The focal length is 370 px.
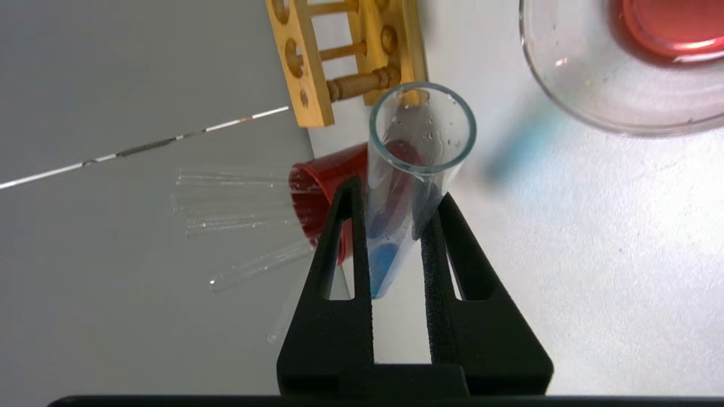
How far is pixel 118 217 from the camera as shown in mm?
366

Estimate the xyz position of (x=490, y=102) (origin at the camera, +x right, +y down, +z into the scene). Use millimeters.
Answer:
(79, -59, 219)

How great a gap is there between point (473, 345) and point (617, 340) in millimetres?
196

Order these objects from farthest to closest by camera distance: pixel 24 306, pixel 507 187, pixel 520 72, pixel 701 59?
pixel 24 306 > pixel 507 187 > pixel 520 72 > pixel 701 59

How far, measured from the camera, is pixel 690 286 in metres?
0.17

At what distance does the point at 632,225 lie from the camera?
18.0 centimetres

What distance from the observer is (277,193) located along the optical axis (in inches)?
17.80

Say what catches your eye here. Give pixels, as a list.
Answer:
- container [565,91]

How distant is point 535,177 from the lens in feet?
0.70

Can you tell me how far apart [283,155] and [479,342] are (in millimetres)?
401

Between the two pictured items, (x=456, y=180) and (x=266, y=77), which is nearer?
(x=456, y=180)

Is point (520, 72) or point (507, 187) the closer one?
point (520, 72)

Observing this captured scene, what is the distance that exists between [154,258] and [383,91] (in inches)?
11.92

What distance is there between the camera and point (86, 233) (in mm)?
354

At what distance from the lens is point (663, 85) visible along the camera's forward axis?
5.79 inches

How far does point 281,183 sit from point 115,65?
0.20 metres

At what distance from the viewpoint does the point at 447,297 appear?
8.2 centimetres

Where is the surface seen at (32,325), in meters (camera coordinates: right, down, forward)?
(-0.311, 0.120, 0.346)
